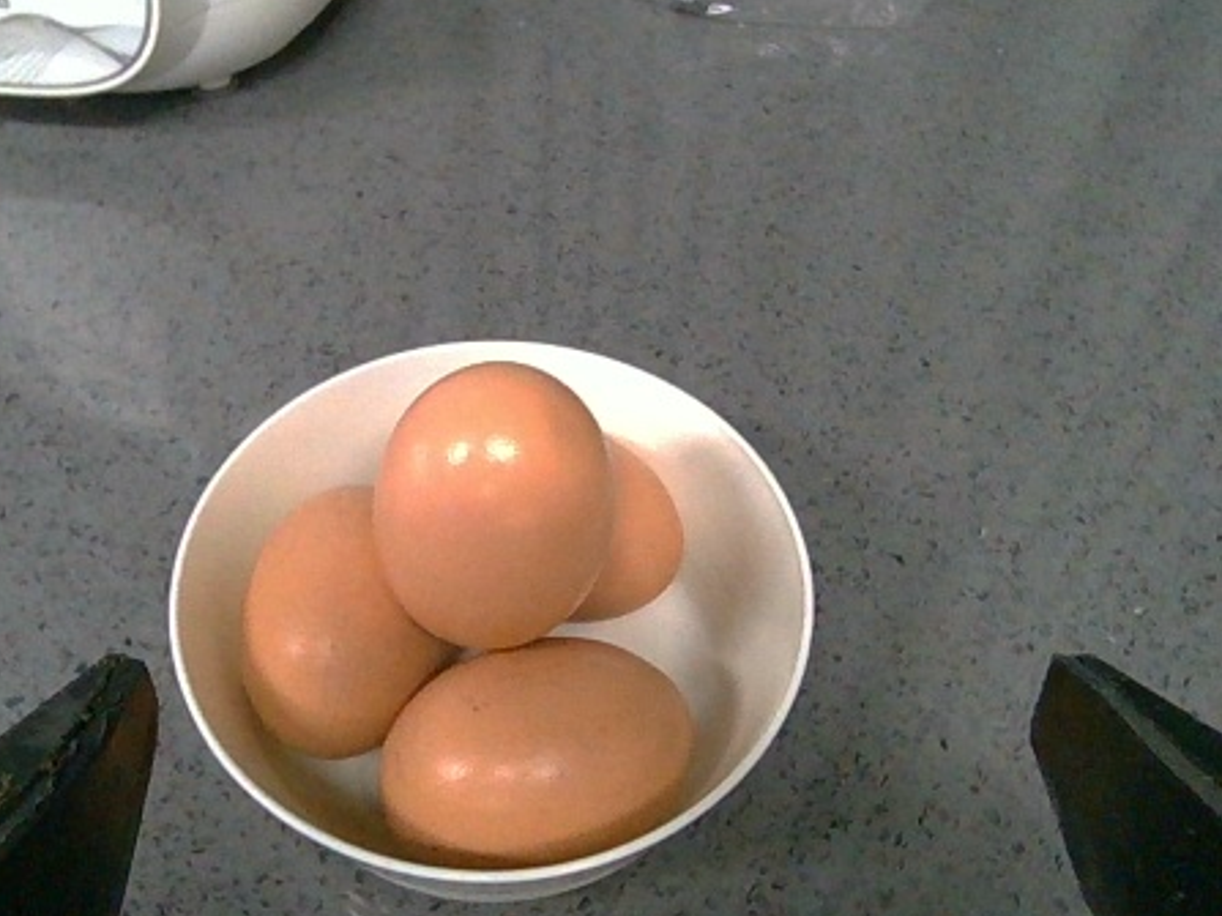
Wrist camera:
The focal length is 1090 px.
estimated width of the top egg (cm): 4
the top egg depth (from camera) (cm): 17
